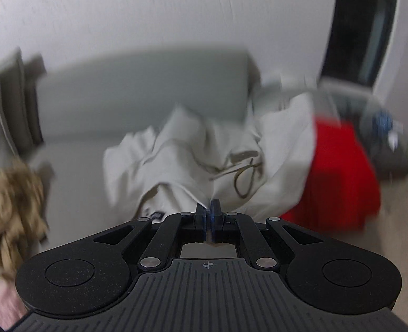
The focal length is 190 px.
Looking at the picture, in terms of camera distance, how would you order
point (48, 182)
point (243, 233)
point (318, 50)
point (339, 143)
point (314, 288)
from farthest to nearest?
point (318, 50), point (48, 182), point (339, 143), point (243, 233), point (314, 288)

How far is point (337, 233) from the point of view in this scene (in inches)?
12.50

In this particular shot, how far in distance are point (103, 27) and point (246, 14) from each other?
529 mm

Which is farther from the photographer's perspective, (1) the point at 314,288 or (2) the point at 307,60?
(2) the point at 307,60

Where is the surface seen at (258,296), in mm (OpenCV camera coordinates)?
(14, 35, 43)

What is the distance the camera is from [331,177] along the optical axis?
338 mm

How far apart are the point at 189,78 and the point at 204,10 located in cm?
26.5

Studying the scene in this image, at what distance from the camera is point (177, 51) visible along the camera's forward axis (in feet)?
1.823

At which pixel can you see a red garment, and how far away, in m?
(344, 173), 0.333 m

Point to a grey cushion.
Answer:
(11, 100)

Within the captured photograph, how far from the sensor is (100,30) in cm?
54.3

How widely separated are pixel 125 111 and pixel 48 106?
1.327 ft

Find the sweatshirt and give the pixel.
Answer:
(196, 152)

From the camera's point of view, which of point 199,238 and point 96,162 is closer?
point 199,238

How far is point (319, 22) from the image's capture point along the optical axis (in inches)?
19.83

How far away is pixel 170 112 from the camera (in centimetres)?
62.9

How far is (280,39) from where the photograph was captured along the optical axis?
58.2 cm

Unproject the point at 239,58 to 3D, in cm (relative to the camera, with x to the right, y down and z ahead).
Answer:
(11.3, -34.7, 56.6)

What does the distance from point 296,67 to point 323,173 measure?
0.529m

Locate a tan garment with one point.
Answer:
(16, 205)

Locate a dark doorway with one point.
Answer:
(365, 39)

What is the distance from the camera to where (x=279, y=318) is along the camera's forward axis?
0.114 feet
